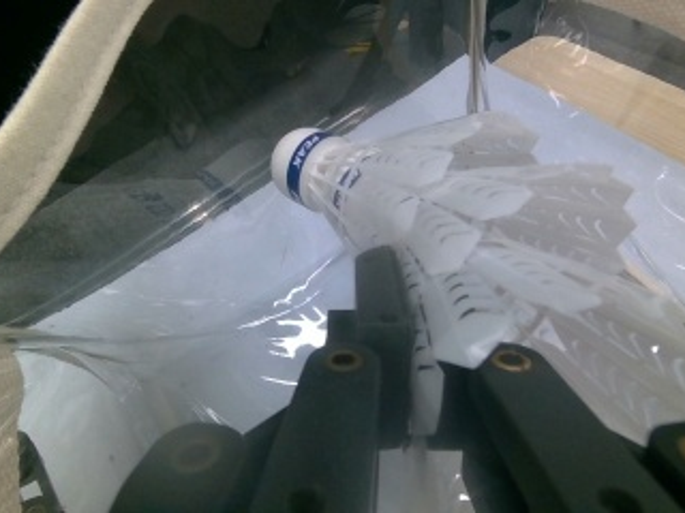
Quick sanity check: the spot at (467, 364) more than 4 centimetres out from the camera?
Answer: Yes.
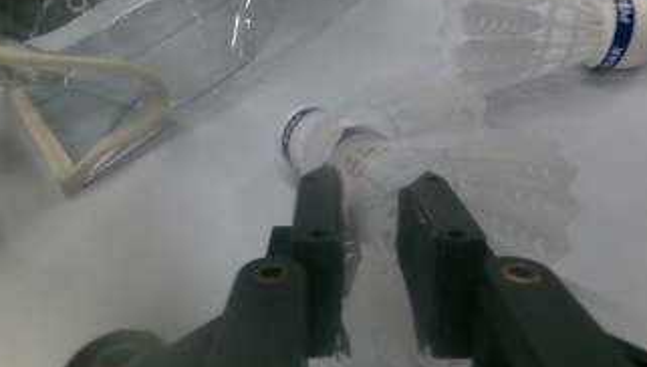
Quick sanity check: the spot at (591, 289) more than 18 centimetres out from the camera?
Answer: No.
